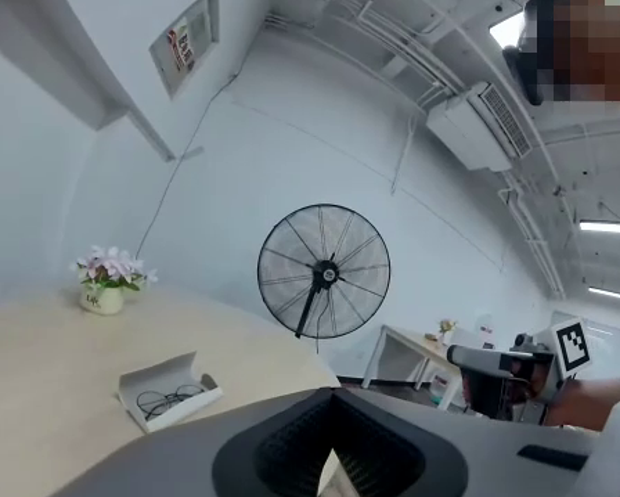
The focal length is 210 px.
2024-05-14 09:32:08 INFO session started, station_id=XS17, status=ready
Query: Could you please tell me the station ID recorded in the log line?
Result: The station ID in the log line is XS17.
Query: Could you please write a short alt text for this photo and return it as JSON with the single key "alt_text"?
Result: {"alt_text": "A large black fan against a pale wall, with a potted flower and an open white box of glasses on a light wooden table."}
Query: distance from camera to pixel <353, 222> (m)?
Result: approximately 1.20 m
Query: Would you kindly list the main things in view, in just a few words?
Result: Fan, potted flowers, glasses, open white box, tables, air conditioner
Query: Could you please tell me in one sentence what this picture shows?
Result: The picture shows a room with pale walls, where a light wooden table holds a small pot of flowers and a pair of glasses in an open box, with a big round fan behind it.
